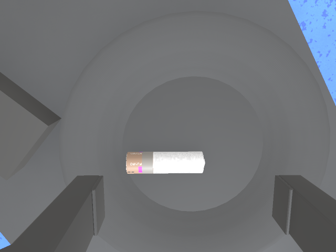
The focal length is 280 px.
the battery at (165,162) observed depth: 17.9 centimetres.
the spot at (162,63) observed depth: 17.3 centimetres.
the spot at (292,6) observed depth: 17.8 centimetres.
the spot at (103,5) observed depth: 17.4 centimetres.
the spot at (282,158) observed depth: 18.9 centimetres.
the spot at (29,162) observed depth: 19.6 centimetres.
